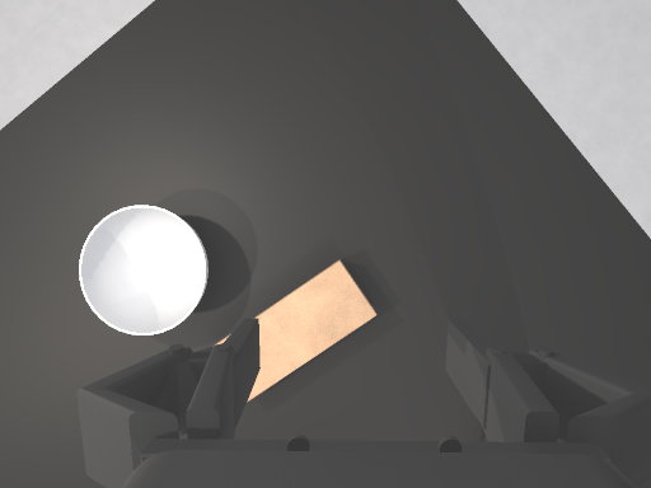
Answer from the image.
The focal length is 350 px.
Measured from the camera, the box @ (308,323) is 44 centimetres away.
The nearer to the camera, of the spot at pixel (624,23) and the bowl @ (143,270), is the bowl @ (143,270).
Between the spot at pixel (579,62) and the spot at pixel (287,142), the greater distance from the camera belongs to the spot at pixel (579,62).
